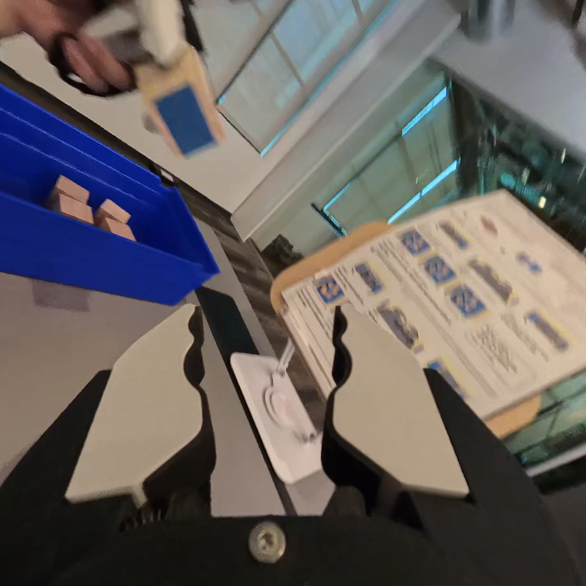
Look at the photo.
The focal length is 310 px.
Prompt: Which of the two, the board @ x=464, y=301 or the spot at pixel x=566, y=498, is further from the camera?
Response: spot at pixel x=566, y=498

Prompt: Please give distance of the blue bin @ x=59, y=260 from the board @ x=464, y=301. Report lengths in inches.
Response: 19.8

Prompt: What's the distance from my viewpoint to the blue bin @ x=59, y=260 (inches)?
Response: 13.1

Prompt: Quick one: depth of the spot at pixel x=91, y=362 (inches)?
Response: 12.7

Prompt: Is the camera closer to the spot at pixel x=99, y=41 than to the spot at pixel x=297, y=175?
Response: Yep.

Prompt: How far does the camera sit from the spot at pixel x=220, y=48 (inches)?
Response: 103.4

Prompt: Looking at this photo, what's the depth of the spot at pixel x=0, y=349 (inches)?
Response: 10.3

